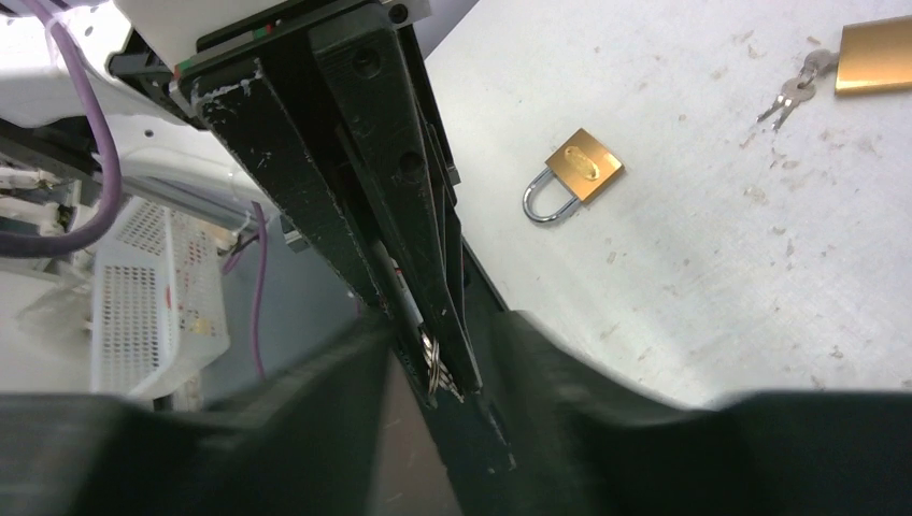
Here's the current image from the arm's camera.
Prompt: To push the brass padlock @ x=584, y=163 closer to the small silver key @ x=793, y=96, which way in the camera image should the gripper shove it, right or left?
A) right
B) left
Response: A

Prompt: Someone behind the camera has a finger on the small silver key @ x=793, y=96. Should I tell them to slide it left or right to reach the brass padlock?
A) left
B) right
Response: A

